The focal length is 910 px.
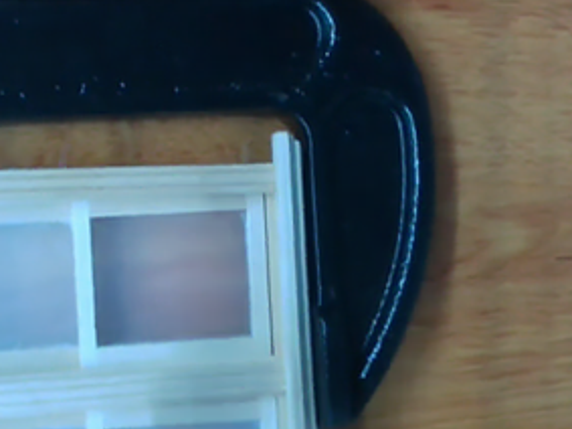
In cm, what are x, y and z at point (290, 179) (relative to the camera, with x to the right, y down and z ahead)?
(0.1, -1.1, 27.3)

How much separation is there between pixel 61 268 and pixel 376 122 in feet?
0.352

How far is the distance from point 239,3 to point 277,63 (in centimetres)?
2.2

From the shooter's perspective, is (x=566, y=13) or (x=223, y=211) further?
(x=566, y=13)

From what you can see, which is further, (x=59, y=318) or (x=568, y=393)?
(x=568, y=393)

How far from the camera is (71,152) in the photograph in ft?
0.921

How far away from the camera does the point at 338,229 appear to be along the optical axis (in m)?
0.282

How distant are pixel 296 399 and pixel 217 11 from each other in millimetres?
120

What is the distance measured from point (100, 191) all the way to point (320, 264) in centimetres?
7.0

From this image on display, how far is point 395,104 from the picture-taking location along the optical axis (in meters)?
0.290

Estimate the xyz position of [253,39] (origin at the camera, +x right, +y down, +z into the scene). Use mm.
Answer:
(-10, -53, 280)

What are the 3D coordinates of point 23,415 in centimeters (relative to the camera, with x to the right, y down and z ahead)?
(-7.9, 6.1, 26.9)

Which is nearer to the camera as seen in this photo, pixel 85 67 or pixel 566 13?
pixel 85 67

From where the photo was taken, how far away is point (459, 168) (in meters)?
0.311

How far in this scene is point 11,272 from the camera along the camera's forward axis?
27.3cm

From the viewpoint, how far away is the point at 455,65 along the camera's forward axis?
0.309 m

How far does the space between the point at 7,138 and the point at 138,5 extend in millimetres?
58

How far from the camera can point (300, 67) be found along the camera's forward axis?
28.3 cm

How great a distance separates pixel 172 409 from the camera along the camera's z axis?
0.914 ft

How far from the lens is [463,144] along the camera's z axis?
311 mm

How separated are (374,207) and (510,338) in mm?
71
